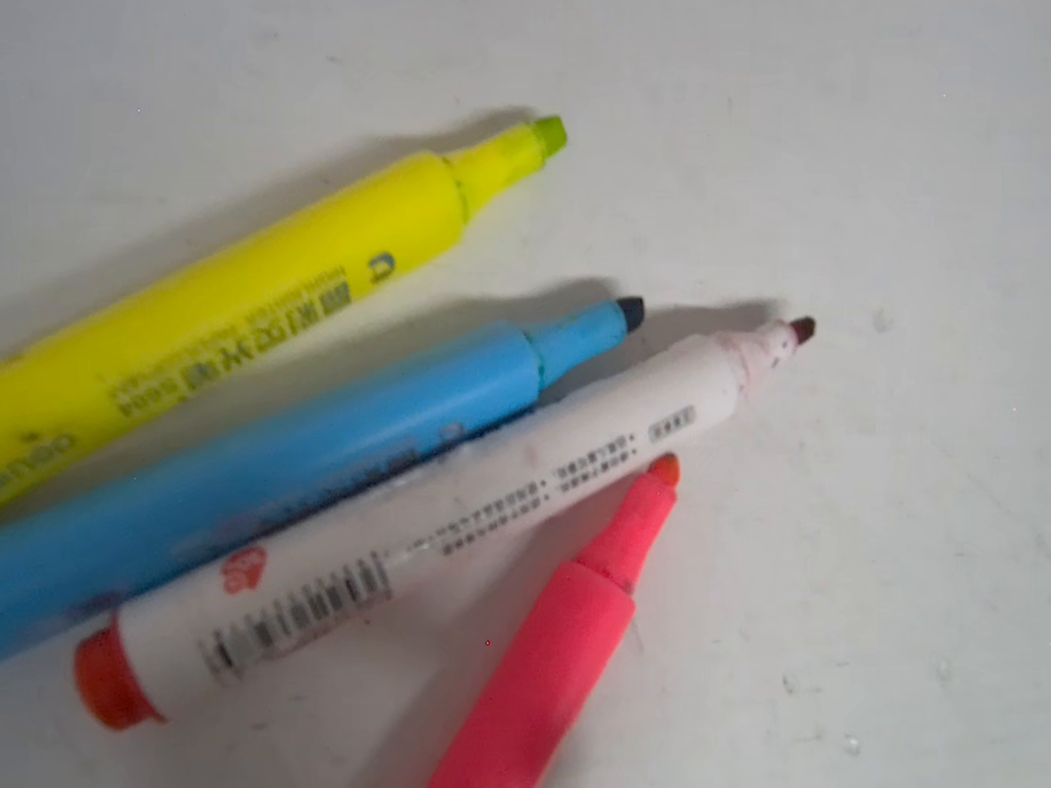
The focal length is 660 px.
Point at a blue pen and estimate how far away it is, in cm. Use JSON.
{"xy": [211, 515], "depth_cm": 9.0}
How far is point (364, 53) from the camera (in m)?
0.113
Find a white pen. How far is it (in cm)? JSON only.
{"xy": [424, 524], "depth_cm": 9.6}
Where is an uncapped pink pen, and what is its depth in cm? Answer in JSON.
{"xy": [515, 718], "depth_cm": 10.3}
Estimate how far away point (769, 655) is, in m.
0.126
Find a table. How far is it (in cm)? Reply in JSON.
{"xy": [1034, 544], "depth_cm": 14.6}
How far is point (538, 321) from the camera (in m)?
0.118
